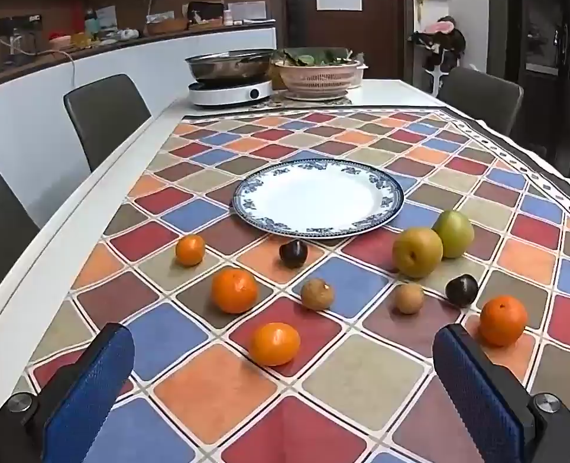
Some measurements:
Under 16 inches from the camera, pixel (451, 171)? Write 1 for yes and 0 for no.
0

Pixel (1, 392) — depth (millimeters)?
Depth: 219 millimeters.

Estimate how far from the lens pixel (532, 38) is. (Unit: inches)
75.4 inches from the camera.

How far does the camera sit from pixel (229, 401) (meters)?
I'd say 0.234 meters.

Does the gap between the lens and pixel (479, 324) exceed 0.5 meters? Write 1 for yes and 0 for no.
0

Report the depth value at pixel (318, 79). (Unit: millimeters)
About 918 millimeters from the camera.

